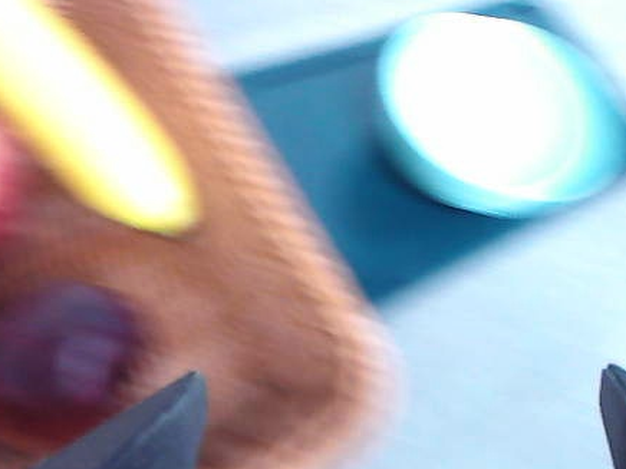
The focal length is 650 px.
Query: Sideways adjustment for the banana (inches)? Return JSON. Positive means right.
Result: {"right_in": -6.3}
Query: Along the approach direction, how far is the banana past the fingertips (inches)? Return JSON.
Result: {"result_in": 6.7}
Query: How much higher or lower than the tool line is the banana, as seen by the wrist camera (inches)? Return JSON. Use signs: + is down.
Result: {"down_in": -1.8}
